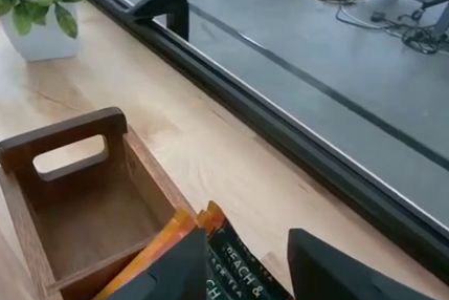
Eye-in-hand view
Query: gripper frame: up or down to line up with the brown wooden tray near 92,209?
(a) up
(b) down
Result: (b)
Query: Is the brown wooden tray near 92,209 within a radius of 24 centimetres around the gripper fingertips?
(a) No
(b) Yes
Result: (b)
